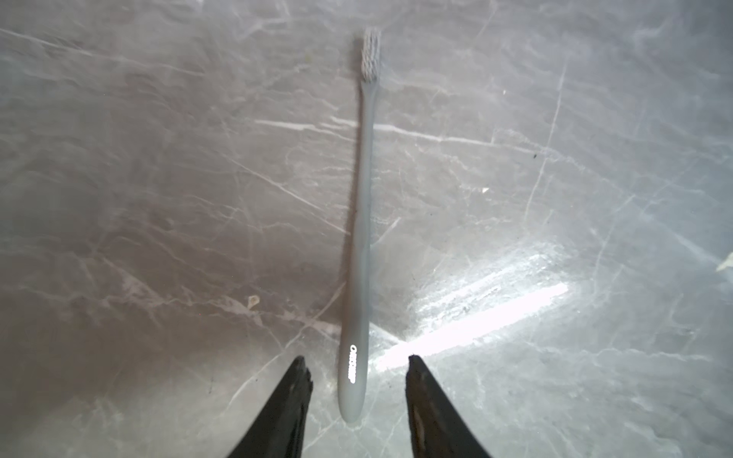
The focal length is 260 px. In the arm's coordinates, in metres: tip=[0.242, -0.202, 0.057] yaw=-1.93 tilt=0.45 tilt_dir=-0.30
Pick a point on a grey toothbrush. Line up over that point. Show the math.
Grey toothbrush: pixel (355, 328)
Spot straight below the gripper: (361, 322)
Offset right in the image ≈ -0.004 m
Offset up in the image ≈ -0.004 m
Image right, in the arm's axes = (cos(yaw), sin(yaw)) = (cos(-1.93), sin(-1.93)) = (-0.352, -0.936)
Image up, in the arm's axes = (-sin(yaw), cos(yaw)) = (0.936, -0.352)
Move = offset right · image right + offset up · image up = -0.004 · (-0.352, -0.936) + (-0.004) · (0.936, -0.352) = (-0.002, 0.005) m
New position = tip + move = (0.242, -0.202) + (-0.002, 0.005) = (0.240, -0.197) m
Distance to move = √((-0.002)² + 0.005²) = 0.005 m
Lined up already (within 0.02 m)? 0.005 < 0.02, so yes
